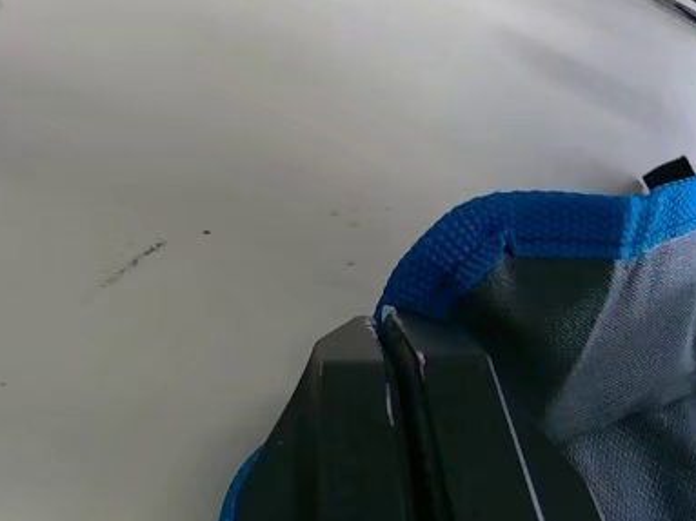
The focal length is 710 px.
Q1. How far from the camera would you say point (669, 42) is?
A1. ~28.8 centimetres

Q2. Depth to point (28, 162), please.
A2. ~12.6 centimetres

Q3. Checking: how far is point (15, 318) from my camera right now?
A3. ~10.9 centimetres

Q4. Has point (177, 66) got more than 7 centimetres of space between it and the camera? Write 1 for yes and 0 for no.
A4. 1

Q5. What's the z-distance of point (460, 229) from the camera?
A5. ~9.3 centimetres

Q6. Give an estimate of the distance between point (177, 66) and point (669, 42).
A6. ~21.4 centimetres

